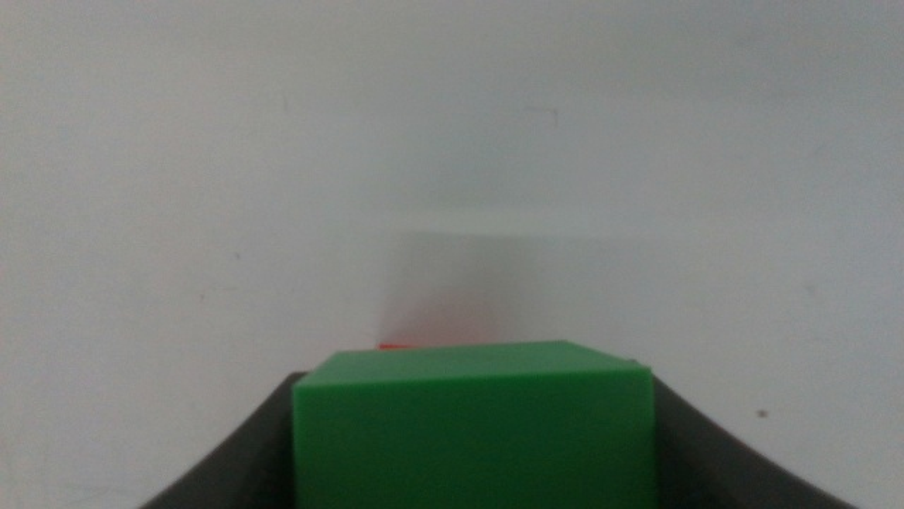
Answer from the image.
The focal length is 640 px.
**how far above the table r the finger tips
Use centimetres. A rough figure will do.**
Around 13 cm

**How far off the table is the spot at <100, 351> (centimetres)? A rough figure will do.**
Around 0 cm

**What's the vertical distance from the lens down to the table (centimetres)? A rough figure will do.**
Around 25 cm

